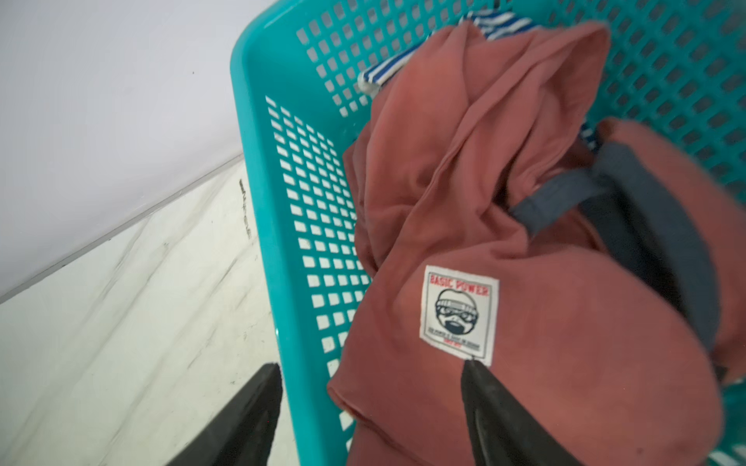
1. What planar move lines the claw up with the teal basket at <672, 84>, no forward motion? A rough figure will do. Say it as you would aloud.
Right by one hundred seventy-five millimetres, then up by eighty-eight millimetres
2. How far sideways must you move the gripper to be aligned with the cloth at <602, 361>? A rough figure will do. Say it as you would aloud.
Right by one hundred millimetres
